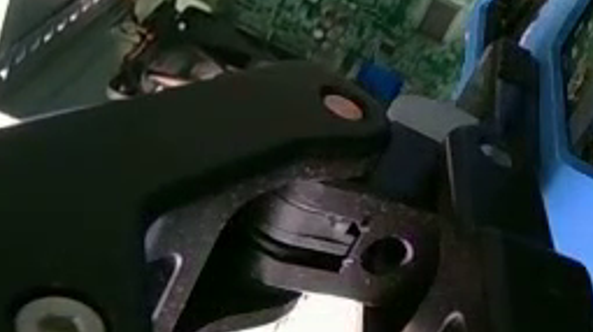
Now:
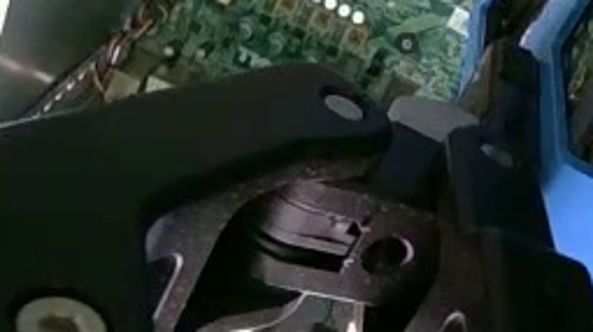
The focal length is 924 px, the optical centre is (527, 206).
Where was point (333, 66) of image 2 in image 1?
out of view
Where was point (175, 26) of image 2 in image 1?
out of view
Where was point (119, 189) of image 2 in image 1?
on the gripper
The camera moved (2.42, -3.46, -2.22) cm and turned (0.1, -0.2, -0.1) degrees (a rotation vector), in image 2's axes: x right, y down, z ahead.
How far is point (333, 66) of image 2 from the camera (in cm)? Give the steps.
In image 1: out of view, so can't triangulate
Depth by eye ≈ 47.2 cm
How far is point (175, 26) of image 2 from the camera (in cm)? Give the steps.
In image 1: out of view, so can't triangulate
Depth by eye ≈ 46.2 cm
